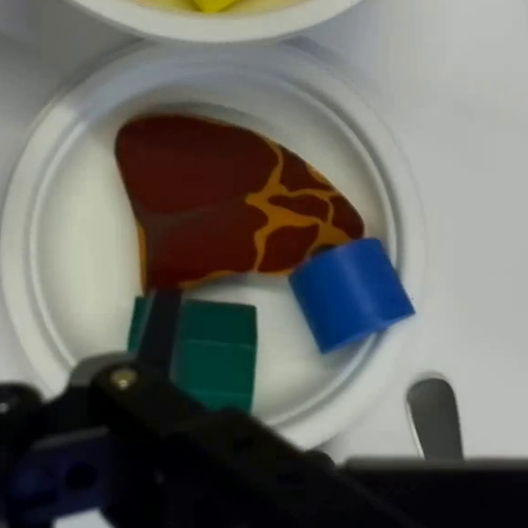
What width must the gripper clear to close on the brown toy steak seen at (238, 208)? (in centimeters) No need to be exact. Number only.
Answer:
7
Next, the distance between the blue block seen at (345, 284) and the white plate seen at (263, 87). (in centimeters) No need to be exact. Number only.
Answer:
8
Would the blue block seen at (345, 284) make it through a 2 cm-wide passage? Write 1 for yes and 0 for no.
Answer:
0
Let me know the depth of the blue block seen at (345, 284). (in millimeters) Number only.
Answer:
223
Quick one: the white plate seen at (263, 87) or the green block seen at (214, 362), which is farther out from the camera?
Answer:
white plate
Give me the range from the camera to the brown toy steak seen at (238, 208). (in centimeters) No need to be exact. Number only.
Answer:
23
